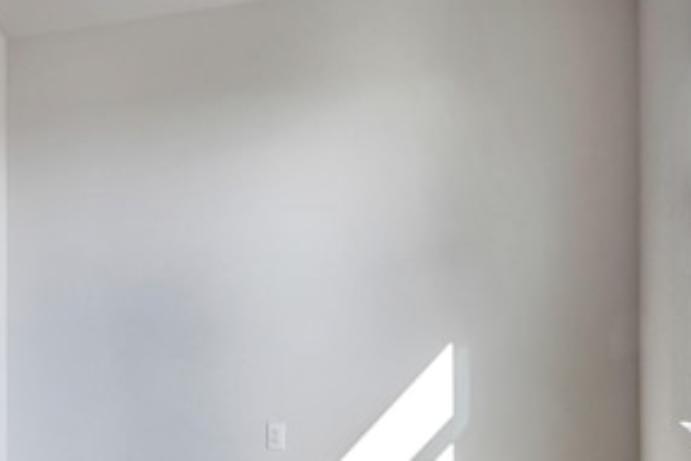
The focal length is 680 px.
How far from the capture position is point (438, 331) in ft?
9.11

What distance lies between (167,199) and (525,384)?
170 centimetres

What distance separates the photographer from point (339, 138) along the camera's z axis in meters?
2.92

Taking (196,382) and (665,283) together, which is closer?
(665,283)

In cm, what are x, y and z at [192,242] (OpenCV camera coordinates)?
(-70, 6, 301)

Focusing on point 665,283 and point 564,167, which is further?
point 564,167

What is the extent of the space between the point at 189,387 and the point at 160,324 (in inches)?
12.5

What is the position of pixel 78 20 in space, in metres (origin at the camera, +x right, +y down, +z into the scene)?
(-1.30, -1.02, 3.20)

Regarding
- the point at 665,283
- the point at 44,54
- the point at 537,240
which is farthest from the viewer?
the point at 44,54

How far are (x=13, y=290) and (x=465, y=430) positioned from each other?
87.5 inches

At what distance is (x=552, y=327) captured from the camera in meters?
2.72

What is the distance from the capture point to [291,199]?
2.94 metres

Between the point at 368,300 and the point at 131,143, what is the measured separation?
1330 millimetres

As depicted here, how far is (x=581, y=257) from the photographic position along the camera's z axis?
2.72 meters

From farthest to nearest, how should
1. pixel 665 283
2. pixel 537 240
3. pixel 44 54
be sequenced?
pixel 44 54 → pixel 537 240 → pixel 665 283

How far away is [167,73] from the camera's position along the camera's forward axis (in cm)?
312

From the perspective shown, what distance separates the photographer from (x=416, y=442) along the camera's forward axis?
2754 mm

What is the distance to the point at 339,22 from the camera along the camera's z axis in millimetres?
2971

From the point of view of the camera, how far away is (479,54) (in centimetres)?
285

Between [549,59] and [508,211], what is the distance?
585mm

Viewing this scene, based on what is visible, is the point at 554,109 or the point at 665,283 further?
the point at 554,109

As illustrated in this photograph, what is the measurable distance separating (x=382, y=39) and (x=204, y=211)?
1038mm

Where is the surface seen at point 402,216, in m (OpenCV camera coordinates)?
(0.21, -0.05, 2.84)
